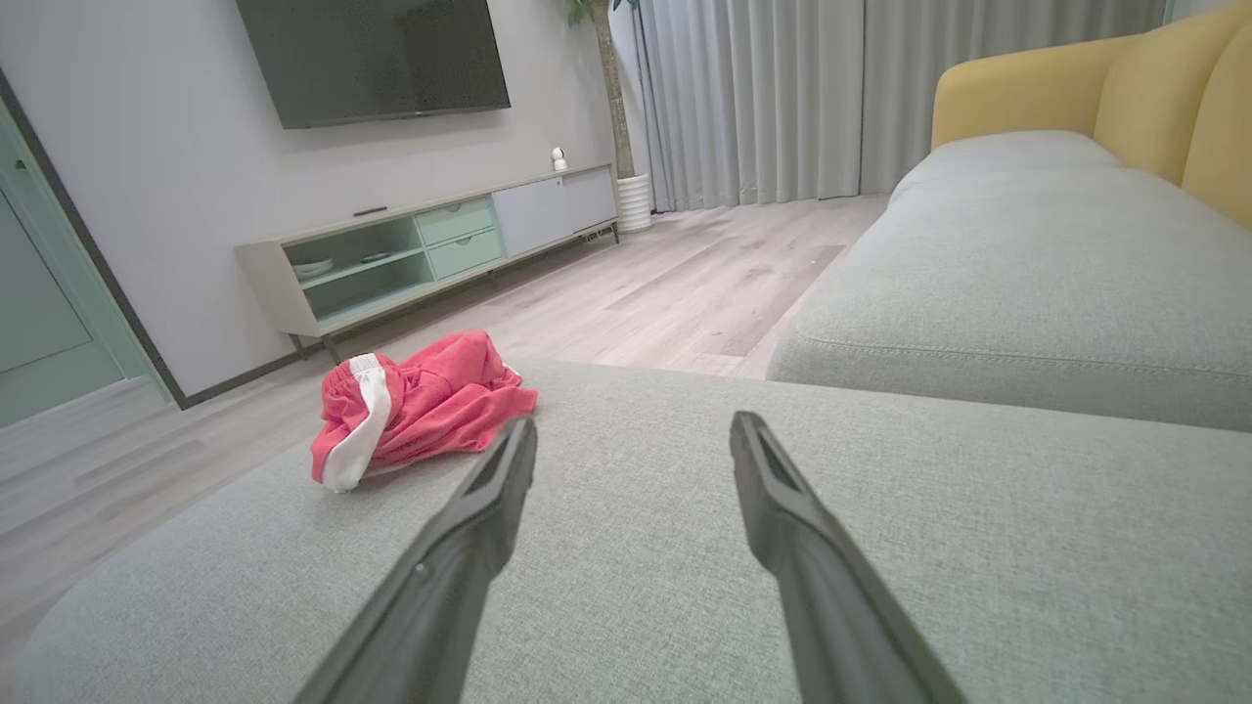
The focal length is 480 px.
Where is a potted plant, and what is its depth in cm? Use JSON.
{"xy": [637, 203], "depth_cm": 342.1}
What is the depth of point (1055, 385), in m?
0.437
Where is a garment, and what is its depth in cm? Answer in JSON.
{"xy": [419, 409], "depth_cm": 37.0}
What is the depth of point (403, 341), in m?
2.061
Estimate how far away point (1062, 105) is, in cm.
192.2
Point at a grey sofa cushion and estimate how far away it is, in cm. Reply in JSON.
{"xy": [1050, 524], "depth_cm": 21.8}
